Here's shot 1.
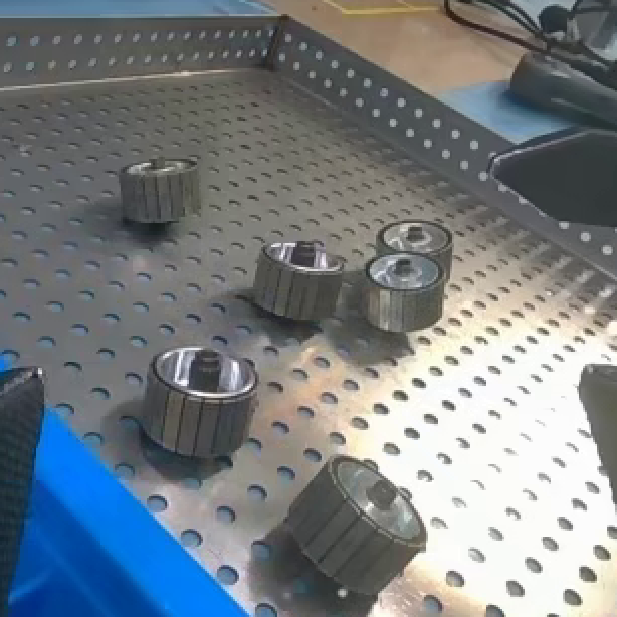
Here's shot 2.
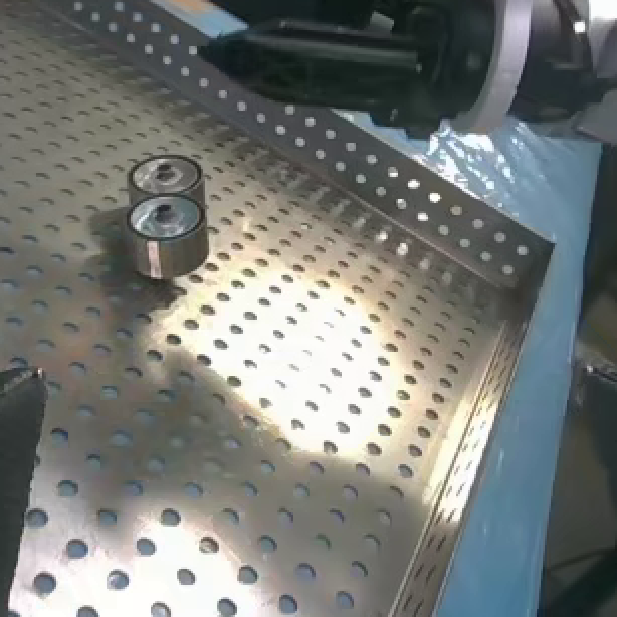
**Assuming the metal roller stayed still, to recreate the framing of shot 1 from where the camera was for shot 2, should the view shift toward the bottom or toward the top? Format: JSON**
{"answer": "toward the top"}

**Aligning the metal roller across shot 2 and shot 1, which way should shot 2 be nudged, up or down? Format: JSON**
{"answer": "down"}

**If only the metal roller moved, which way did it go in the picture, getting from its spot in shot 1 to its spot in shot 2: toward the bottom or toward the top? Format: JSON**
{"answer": "toward the top"}

